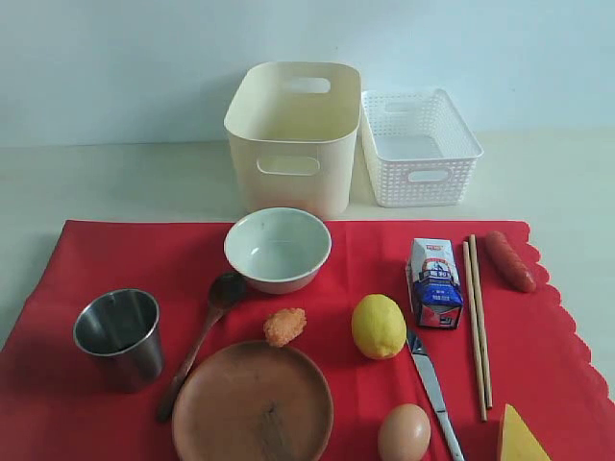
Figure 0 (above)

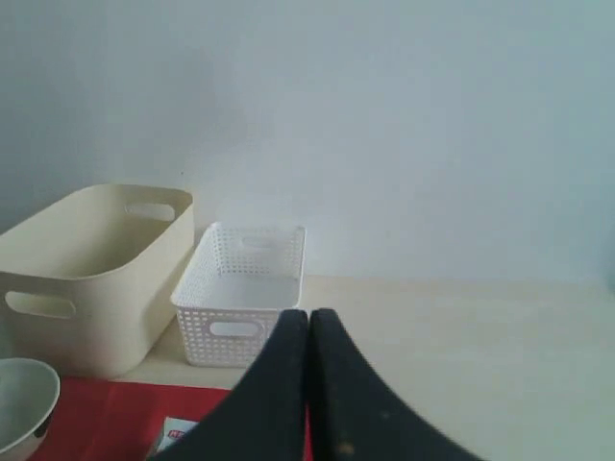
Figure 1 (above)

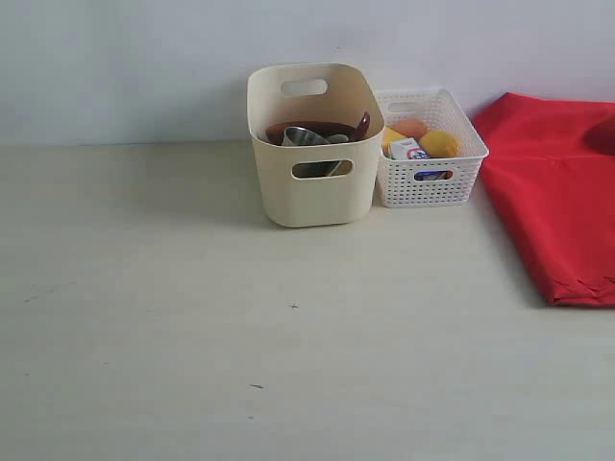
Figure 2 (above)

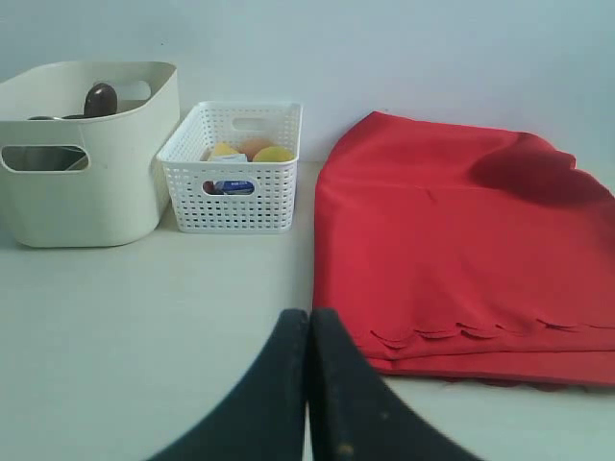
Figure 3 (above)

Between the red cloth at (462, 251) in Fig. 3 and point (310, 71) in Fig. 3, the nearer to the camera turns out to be the red cloth at (462, 251) in Fig. 3.
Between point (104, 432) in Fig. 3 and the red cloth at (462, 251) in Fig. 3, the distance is 34.4 centimetres.
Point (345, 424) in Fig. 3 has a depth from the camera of 6.9 centimetres.
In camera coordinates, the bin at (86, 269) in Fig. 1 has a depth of 68.2 centimetres.
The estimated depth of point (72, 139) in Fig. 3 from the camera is 42.5 centimetres.
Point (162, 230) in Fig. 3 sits 52.5 centimetres from the camera.
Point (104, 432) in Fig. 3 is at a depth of 30.7 centimetres.
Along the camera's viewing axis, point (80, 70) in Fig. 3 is 62.5 centimetres out.
